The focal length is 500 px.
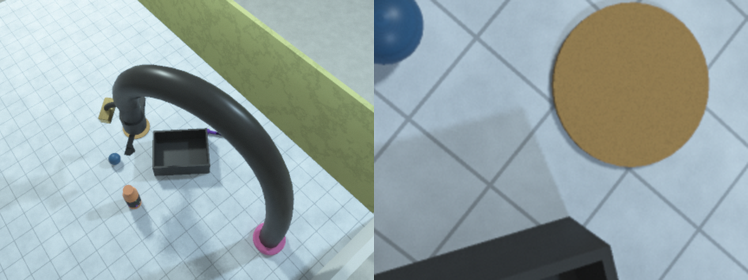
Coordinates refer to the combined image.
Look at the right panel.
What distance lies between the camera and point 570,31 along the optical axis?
0.284 meters

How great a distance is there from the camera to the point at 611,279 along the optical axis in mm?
236

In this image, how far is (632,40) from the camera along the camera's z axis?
0.292m

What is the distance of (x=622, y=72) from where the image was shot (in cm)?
29.1

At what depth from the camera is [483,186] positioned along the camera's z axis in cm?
27.6

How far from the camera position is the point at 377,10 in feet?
0.710

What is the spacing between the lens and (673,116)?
302 millimetres

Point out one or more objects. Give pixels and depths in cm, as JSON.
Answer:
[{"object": "coaster", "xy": [630, 84], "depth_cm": 29.3}, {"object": "ball", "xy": [383, 23], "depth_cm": 21.7}]

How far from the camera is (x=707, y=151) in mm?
315
